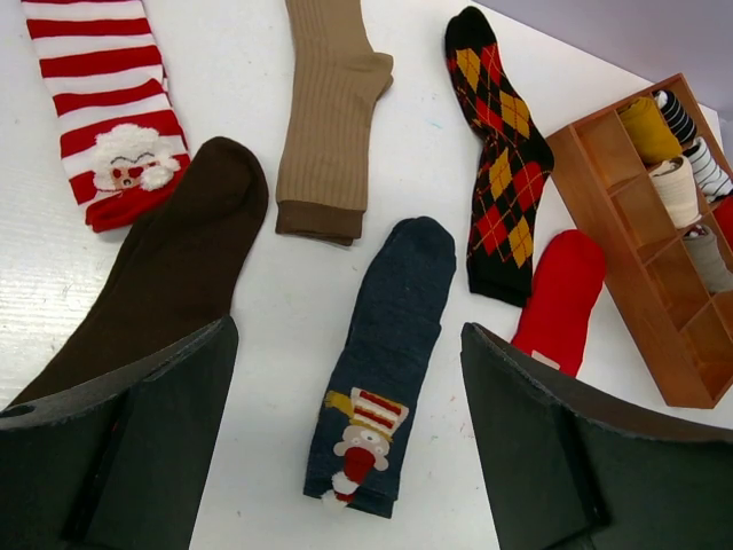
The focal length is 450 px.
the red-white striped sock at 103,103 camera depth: 31.7 cm.
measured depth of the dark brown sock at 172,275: 32.1 cm.
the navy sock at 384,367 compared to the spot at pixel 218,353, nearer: The spot at pixel 218,353.
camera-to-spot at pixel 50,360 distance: 28.9 cm.
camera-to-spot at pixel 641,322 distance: 49.8 cm.
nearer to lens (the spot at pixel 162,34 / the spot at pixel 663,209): The spot at pixel 162,34.
